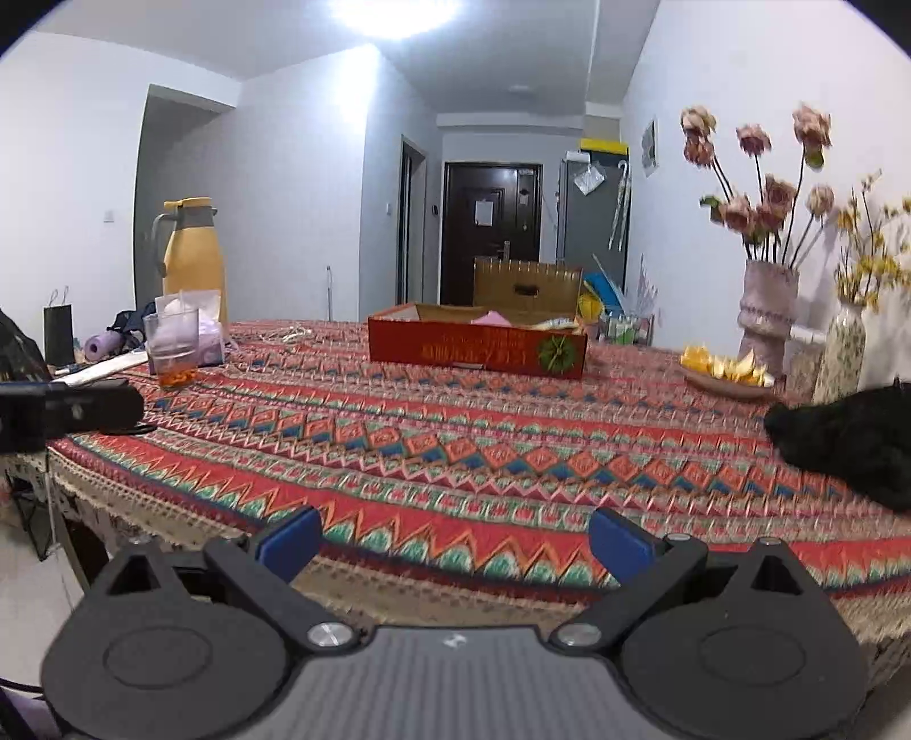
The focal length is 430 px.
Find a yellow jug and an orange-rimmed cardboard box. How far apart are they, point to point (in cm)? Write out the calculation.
Yellow jug: at (191, 266), depth ≈ 65.0 cm
Orange-rimmed cardboard box: at (413, 332), depth ≈ 61.6 cm
Gap in the image plane ≈ 46.3 cm
Depth gap = 65.0 − 61.6 = 3.4 cm
Distance = √(gap in the image plane² + depth gap²) = √(46.3² + 3.4²) = 46.4 cm
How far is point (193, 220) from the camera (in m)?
0.645
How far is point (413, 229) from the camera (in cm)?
415.8
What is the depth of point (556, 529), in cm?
26.0
